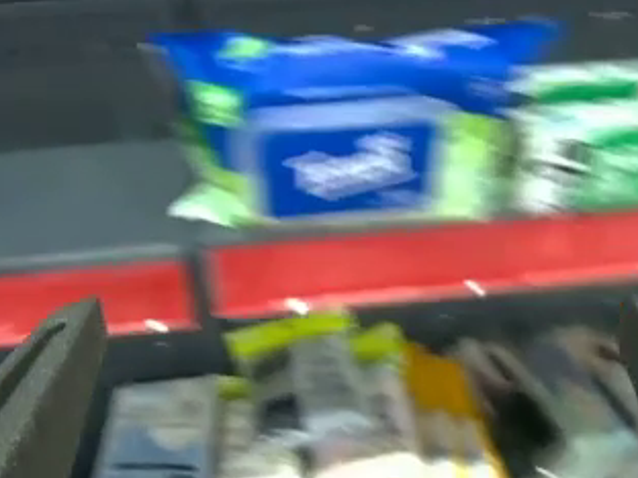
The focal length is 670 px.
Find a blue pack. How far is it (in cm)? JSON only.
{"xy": [342, 129], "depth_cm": 33.9}
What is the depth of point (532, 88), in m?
0.416
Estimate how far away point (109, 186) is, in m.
0.441
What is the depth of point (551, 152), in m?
0.374
